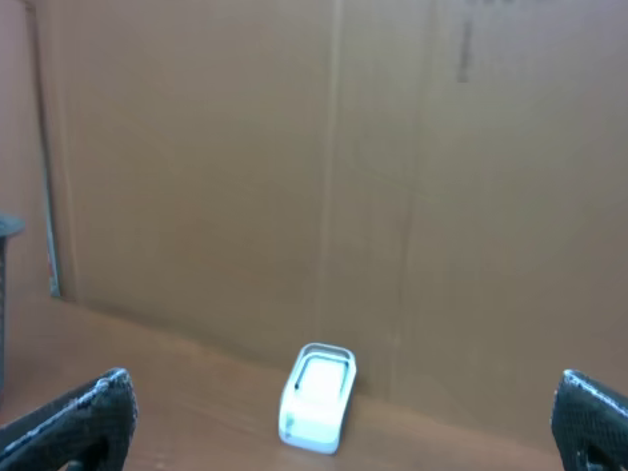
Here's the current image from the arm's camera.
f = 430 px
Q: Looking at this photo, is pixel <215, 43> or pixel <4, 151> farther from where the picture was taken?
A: Pixel <4, 151>
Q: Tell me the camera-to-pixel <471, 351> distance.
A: Approx. 0.645 metres
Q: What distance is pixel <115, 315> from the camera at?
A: Approx. 0.998 metres
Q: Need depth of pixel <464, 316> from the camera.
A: Approx. 0.639 metres
